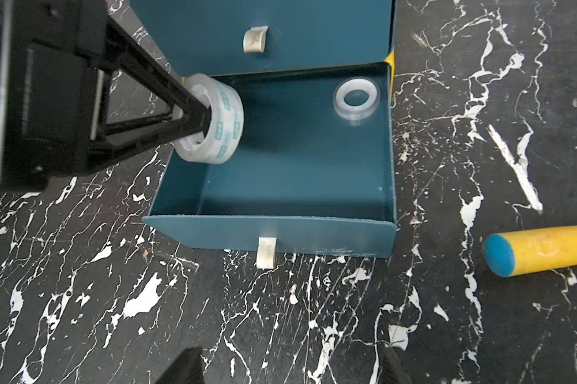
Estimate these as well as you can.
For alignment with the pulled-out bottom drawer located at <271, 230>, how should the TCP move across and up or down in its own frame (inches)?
left by 0.7; down by 1.2
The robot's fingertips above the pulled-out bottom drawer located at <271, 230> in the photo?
no
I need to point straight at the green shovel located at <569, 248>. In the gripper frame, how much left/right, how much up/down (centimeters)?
right by 17.0; down by 2.2
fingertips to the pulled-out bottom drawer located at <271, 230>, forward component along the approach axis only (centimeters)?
11.8
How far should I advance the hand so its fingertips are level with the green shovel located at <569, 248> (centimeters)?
8.8
